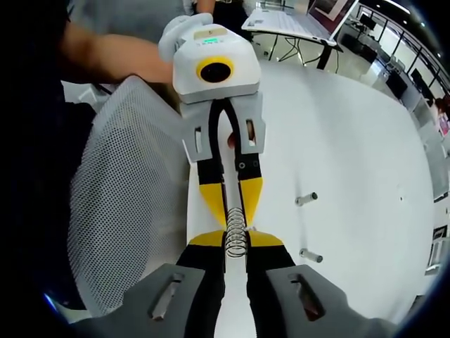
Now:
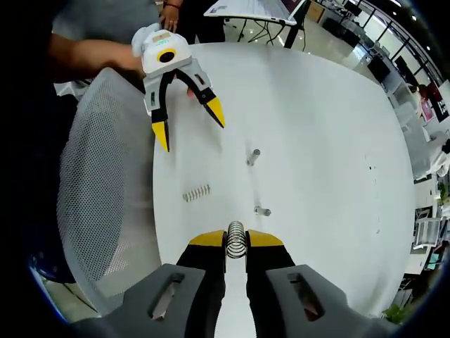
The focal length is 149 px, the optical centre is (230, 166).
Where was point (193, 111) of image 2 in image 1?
hidden
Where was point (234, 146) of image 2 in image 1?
[283, 183]
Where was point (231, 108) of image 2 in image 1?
[278, 138]
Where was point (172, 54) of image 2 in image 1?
[227, 70]
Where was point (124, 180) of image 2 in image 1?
[152, 213]
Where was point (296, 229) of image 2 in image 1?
[335, 268]
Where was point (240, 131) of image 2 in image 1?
[288, 166]
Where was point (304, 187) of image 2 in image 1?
[347, 226]
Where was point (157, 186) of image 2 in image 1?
[192, 224]
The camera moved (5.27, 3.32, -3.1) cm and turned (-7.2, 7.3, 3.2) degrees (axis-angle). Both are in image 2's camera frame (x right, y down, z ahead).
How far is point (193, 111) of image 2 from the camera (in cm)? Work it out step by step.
Same point in image 1: hidden, so can't triangulate
Depth by eye ≈ 30.6 cm
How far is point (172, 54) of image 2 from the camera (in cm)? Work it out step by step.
Same point in image 1: (227, 70)
Lens distortion: too large to triangulate
Depth by eye ≈ 14.9 cm
